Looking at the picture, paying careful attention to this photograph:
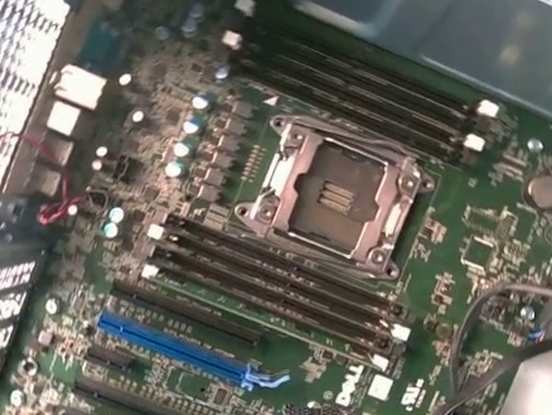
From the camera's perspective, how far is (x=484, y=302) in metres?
0.28

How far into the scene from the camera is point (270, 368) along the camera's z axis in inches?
11.58

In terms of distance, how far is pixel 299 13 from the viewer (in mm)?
297

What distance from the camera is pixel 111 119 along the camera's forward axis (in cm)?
29.5

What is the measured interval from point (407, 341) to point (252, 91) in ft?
0.58

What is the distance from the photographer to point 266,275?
29.1 centimetres

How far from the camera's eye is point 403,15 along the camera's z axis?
0.832 feet

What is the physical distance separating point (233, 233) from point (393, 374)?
5.06 inches

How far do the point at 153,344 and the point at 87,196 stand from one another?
9.2cm

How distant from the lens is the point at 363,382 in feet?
0.96

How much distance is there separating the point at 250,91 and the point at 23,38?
0.392 feet

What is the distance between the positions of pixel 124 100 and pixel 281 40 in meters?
0.10

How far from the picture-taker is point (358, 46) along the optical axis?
29.7 cm

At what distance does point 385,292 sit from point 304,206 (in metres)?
0.07

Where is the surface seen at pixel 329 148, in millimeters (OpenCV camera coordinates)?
(32, -35, 294)

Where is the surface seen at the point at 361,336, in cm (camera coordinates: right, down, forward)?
(5.0, 7.6, 28.9)

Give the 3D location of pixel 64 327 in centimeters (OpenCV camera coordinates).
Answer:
(-12.6, 7.1, 29.5)

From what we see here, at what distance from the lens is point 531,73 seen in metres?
0.26
